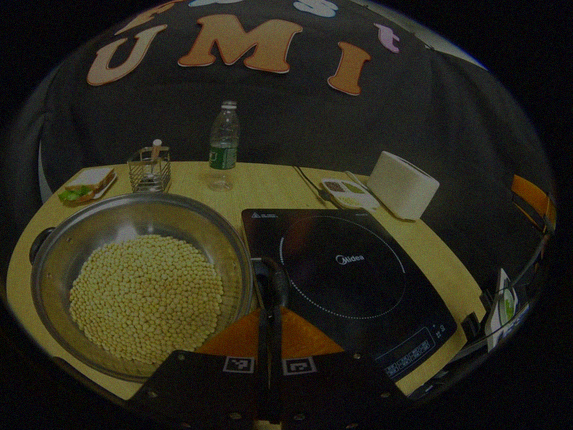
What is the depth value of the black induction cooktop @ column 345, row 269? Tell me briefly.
23.5 cm or so.
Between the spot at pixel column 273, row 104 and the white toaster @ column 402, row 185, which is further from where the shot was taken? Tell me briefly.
The spot at pixel column 273, row 104 is the farther one.
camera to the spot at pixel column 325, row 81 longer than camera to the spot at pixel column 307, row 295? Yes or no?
yes
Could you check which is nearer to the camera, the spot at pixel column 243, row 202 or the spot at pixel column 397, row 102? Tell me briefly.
The spot at pixel column 243, row 202.
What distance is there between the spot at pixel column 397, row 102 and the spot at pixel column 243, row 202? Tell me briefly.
I get 86.5 cm.
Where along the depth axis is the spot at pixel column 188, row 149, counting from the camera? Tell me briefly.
59.1 cm.
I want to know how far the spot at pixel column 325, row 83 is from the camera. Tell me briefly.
Estimated at 54.1 cm.
